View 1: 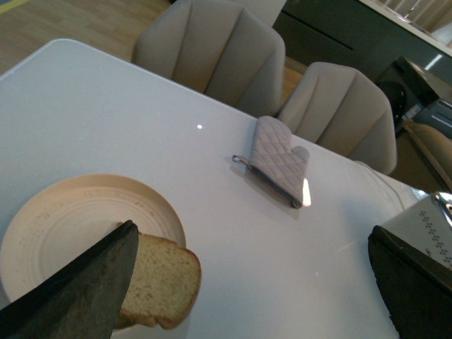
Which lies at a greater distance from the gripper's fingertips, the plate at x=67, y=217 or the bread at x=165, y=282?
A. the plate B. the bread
A.
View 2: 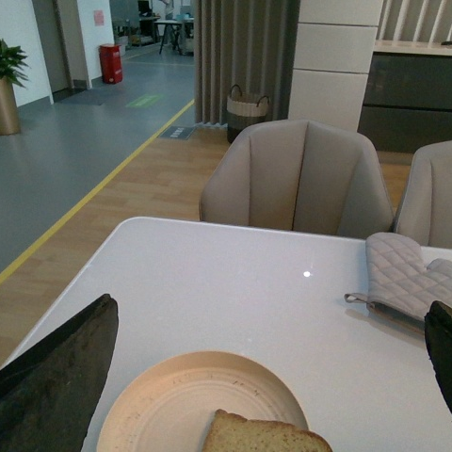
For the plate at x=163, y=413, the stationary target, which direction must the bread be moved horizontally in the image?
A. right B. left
B.
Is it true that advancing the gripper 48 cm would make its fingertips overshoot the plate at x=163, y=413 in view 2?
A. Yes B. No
A.
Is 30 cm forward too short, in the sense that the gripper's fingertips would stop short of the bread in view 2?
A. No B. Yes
A.
